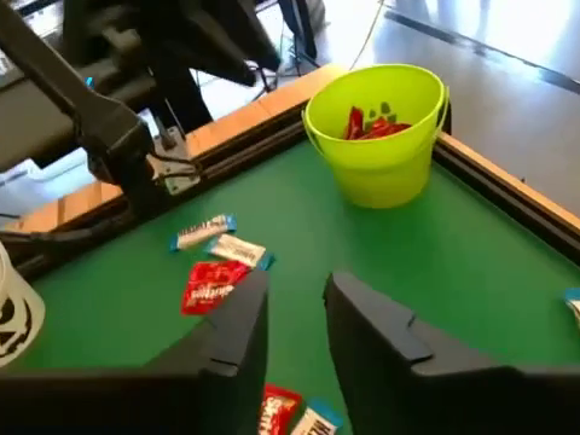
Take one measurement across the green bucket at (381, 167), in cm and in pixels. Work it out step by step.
Real span ~ 16.2 cm
Opposite edges: (353, 73), (422, 186)
Span in pixels = sqrt((422 - 353)**2 + (186 - 73)**2) = 132 px
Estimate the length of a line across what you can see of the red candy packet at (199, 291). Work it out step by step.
Real span ~ 8.0 cm
Opposite edges: (181, 312), (228, 261)
Span in pixels = sqrt((228 - 181)**2 + (312 - 261)**2) = 69 px
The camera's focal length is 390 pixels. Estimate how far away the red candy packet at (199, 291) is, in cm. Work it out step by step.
Distance = focal length * real span / span in pixels = 390 * 8.0 / 69 = 45.2 cm
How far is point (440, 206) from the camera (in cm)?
45.0
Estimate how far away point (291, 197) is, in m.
0.533
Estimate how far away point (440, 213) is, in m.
0.444
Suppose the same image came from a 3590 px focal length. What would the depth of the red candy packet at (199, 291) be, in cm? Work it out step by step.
Distance = focal length * real span / span in pixels = 3590 * 8.0 / 69 = 416.2 cm
